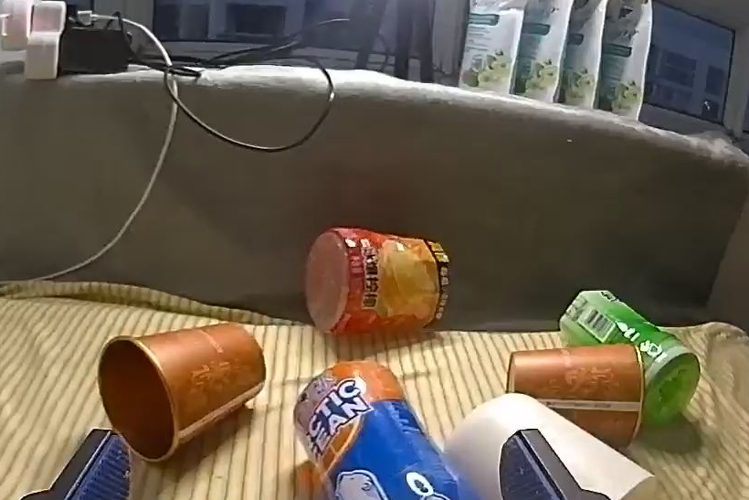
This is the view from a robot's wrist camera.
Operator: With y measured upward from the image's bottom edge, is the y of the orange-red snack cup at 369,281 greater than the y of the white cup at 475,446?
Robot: yes
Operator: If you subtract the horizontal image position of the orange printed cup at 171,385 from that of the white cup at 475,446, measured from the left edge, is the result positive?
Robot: yes
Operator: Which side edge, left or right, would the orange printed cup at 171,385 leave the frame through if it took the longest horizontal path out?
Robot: right
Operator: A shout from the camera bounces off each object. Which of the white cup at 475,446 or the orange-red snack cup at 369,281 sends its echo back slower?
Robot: the orange-red snack cup
